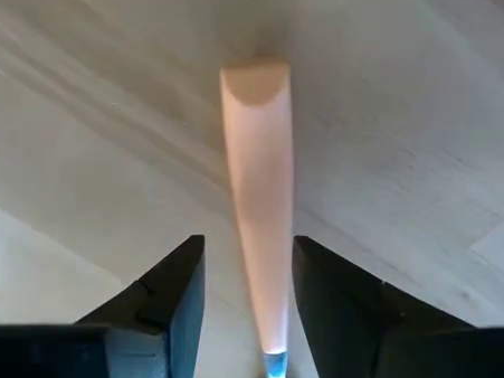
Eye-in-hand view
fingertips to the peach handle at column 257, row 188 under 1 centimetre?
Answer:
Nope.
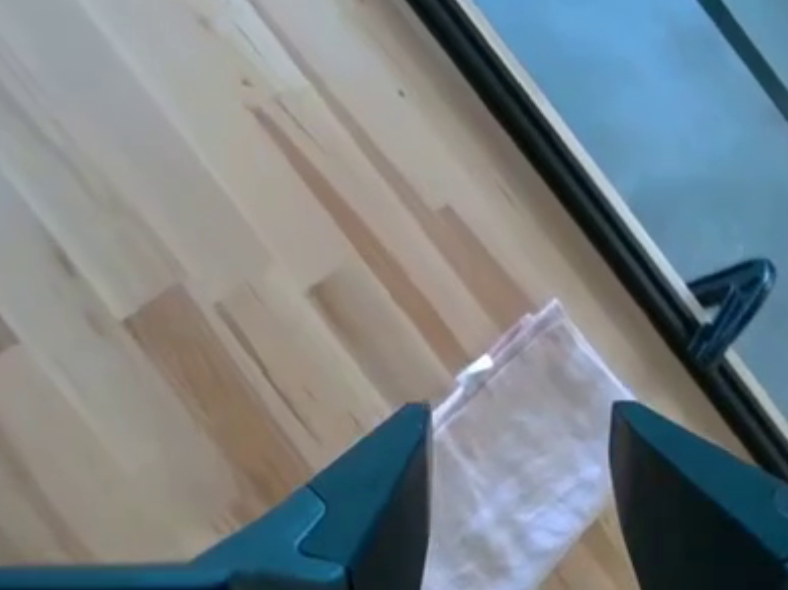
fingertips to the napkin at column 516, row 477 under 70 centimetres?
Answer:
Yep.
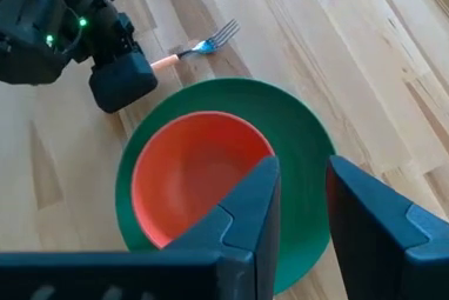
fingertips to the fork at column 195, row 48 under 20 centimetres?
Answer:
Nope.
